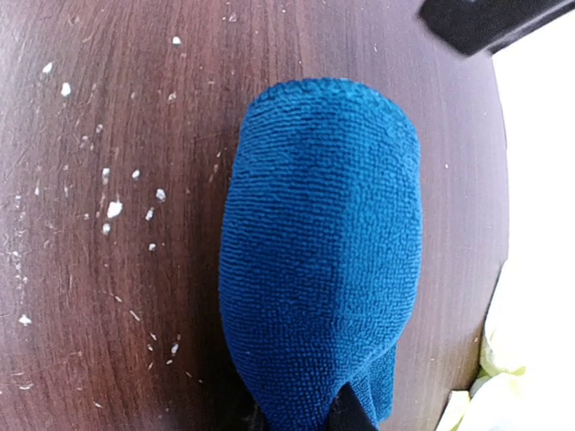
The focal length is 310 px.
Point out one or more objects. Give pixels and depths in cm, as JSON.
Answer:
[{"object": "roll", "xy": [323, 242], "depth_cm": 6.3}]

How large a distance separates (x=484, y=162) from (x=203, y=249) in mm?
332

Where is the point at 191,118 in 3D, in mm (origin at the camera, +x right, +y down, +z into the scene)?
(-34, -32, 96)

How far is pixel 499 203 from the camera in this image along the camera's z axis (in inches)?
13.69

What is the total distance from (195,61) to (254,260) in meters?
0.075

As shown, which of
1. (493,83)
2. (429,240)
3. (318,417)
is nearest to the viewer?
(318,417)

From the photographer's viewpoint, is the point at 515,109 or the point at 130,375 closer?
the point at 130,375

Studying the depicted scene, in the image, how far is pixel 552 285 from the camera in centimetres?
34.1

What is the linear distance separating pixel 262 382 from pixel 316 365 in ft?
0.045

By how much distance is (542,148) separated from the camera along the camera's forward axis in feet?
1.185

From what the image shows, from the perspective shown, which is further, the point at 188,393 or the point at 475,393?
the point at 475,393

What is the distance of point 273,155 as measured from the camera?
67mm

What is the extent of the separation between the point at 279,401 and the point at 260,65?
0.116m

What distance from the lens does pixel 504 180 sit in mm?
379

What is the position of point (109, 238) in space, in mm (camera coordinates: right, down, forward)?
(-54, 7, 79)

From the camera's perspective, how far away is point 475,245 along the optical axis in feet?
0.898

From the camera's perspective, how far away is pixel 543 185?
0.362 meters

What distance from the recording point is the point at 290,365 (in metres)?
0.062
